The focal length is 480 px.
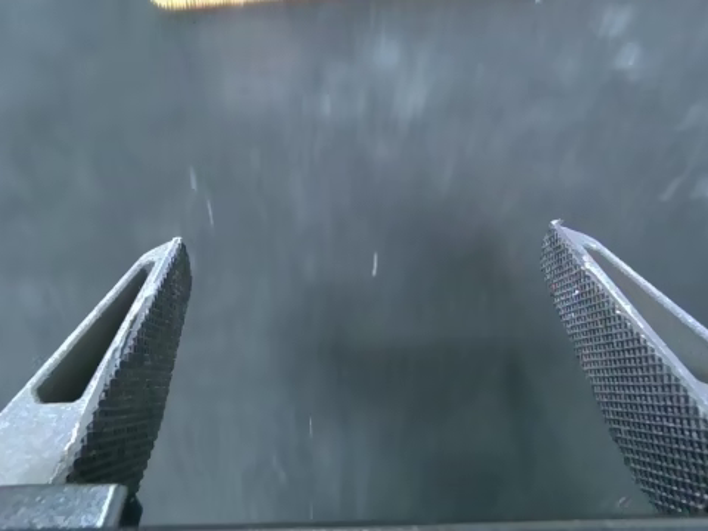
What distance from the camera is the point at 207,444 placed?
0.21 meters

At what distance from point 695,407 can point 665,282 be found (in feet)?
0.75

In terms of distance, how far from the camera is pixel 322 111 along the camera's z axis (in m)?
0.31

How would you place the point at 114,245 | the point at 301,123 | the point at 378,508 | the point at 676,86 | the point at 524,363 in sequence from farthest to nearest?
the point at 676,86 → the point at 301,123 → the point at 114,245 → the point at 524,363 → the point at 378,508

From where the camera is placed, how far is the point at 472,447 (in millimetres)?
219

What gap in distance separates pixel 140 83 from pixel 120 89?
0.01 meters

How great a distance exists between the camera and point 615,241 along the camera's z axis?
0.27 m

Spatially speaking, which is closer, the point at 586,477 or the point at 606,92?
the point at 586,477

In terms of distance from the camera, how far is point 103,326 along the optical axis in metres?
0.09

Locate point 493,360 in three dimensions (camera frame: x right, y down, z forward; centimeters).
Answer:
(6.8, 4.7, 23.8)

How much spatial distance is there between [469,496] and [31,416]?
0.19m

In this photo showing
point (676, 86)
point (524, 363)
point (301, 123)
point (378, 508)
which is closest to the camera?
point (378, 508)

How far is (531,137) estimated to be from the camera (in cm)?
30.6

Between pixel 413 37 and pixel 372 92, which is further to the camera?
pixel 413 37

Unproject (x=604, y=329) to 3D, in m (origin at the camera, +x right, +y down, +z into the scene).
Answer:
(0.046, 0.012, 0.090)

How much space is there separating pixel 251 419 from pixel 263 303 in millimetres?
59

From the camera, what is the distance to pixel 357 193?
0.28 m

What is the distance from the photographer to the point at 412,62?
0.34 m

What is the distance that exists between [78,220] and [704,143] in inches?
15.15

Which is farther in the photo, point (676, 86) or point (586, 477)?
point (676, 86)

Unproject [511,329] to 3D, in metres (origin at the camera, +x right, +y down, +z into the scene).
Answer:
(0.079, 0.032, 0.245)

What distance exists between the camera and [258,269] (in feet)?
0.84

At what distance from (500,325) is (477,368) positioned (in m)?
0.03
